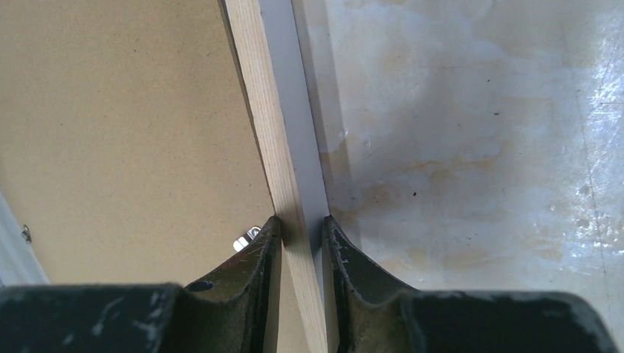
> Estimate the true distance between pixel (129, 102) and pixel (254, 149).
Roughly 9.7 centimetres in a straight line.
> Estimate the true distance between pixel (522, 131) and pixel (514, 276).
Roughly 5.6 centimetres in a straight line.
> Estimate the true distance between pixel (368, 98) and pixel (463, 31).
Roughly 3.8 centimetres in a straight line.
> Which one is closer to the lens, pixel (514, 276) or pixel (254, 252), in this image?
It looks like pixel (254, 252) is nearer.
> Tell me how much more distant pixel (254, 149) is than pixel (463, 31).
Pixel (254, 149) is 6.8 centimetres farther back.
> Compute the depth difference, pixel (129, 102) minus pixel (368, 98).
About 7.8 centimetres further away.
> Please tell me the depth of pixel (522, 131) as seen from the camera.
Pixel (522, 131) sits about 10.2 centimetres away.
